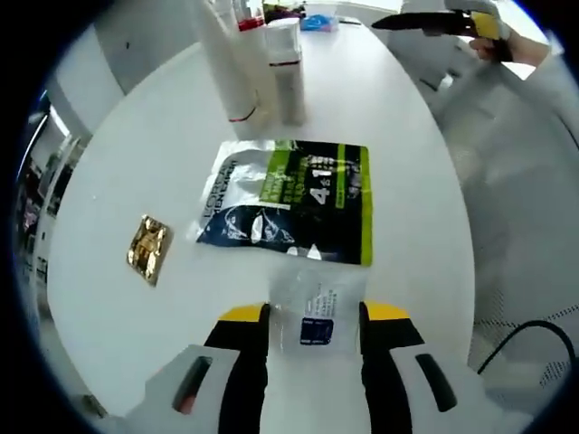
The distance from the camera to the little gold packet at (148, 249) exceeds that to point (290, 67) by 2 centimetres.
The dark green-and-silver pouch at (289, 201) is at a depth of 16 centimetres.
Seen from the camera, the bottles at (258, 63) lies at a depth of 13 centimetres.
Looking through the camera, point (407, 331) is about 7 centimetres away.
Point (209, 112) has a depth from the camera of 23 centimetres.
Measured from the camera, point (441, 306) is 12 centimetres away.
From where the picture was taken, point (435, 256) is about 14 centimetres away.
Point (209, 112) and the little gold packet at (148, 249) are 21 centimetres apart.
